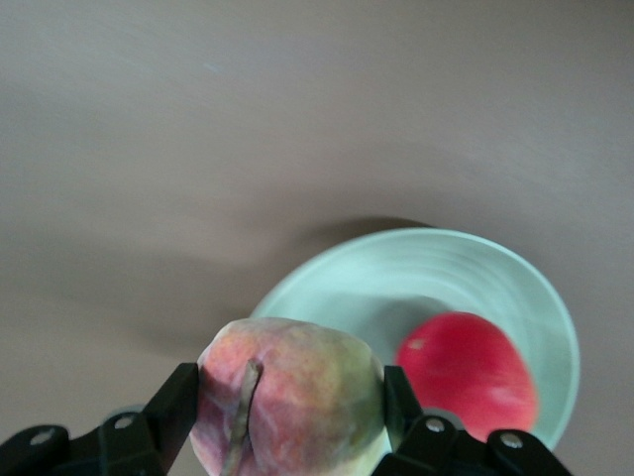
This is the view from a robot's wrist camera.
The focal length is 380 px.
Question: what is distance between the round red fruit at (x=468, y=376) and the mint green plate at (x=466, y=269)
[cm]
Answer: 7.3 cm

Question: What's the camera's distance to the round red fruit at (x=468, y=376)? [cm]
Answer: 20.0 cm

Question: How far is the mint green plate at (x=466, y=269) from where the picture was taken? [cm]
Answer: 24.8 cm

